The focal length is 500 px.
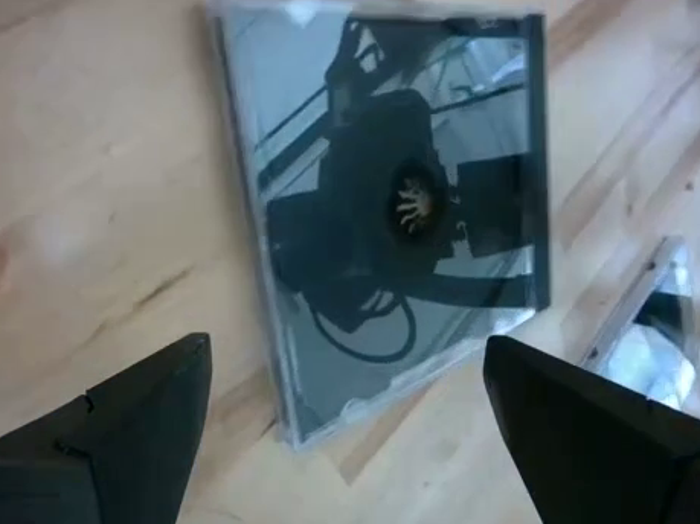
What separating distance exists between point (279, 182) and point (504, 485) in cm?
19.0

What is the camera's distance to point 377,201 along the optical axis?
161 millimetres

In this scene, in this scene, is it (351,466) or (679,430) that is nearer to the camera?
(679,430)

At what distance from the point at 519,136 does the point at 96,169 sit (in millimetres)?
164

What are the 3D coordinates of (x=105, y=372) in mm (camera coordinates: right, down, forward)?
(-58, 26, 112)

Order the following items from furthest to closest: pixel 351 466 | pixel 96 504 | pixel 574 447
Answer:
pixel 351 466, pixel 574 447, pixel 96 504

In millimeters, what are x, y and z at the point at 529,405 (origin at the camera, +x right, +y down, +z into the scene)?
(32, 26, 92)

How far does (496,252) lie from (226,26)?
0.447 feet

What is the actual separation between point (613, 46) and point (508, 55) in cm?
9.9

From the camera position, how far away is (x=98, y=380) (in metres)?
0.11

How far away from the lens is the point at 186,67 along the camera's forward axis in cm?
11.7

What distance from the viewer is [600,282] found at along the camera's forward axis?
0.28 m

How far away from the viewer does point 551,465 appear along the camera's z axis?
85mm

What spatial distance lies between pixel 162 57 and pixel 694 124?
360 mm

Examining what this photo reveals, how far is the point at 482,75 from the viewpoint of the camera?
0.621 feet

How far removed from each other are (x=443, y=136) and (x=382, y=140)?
0.03m

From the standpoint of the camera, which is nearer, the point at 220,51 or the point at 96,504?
the point at 96,504

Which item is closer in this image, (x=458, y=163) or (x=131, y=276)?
(x=131, y=276)

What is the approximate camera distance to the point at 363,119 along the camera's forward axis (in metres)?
0.15

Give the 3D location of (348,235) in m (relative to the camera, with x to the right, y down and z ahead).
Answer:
(-0.001, -0.008, 0.154)

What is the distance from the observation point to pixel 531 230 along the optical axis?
0.729 ft

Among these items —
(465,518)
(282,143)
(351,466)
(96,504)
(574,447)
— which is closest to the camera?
(96,504)

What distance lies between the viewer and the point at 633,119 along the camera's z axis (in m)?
0.28
